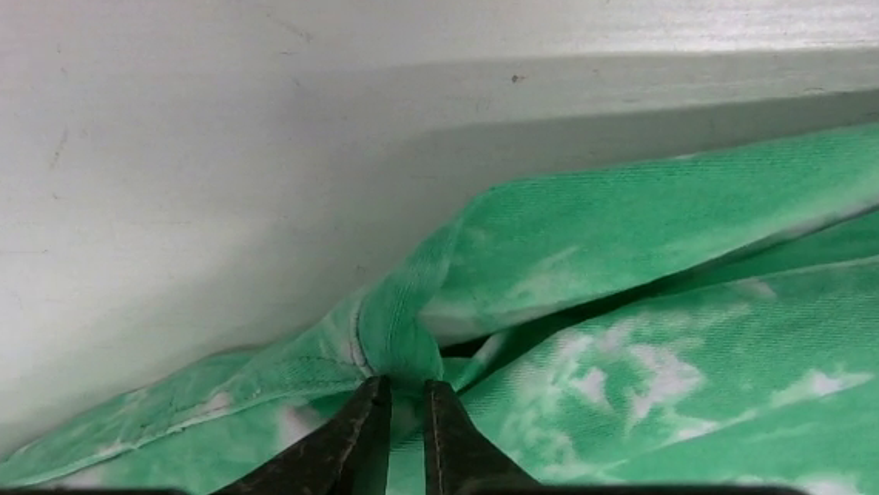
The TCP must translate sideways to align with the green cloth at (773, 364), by 9 cm to the right.
